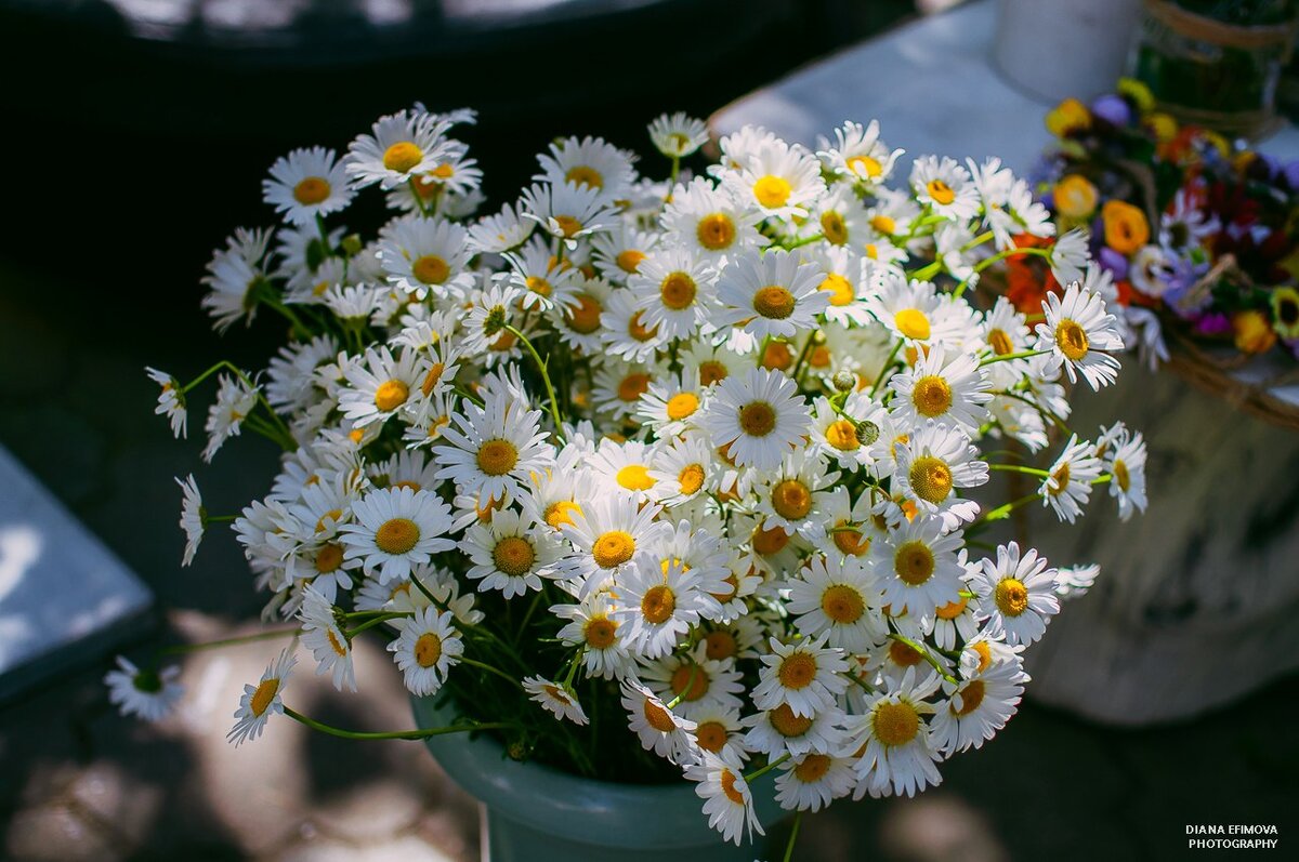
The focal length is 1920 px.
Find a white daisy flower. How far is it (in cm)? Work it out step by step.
Pixel: (896, 739)
Opposite edges: (888, 795), (909, 668)
Size in pixels = sqrt((909 - 888)^2 + (795 - 668)^2) = 129 px
Real size: about 5.5 cm
Distance = focal length * real size / size in pixels = 1920 * 5.5 / 129 = 81.9 cm
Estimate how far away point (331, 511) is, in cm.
85.4
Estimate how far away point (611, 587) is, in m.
0.81
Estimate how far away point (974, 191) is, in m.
0.96
